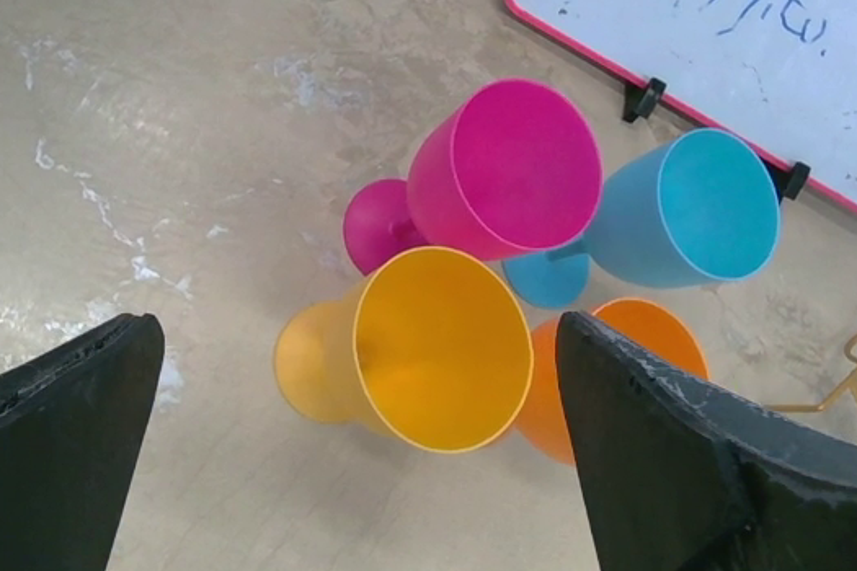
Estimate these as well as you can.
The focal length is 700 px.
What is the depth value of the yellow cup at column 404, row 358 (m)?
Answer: 0.381
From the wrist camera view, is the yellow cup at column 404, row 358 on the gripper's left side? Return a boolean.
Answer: False
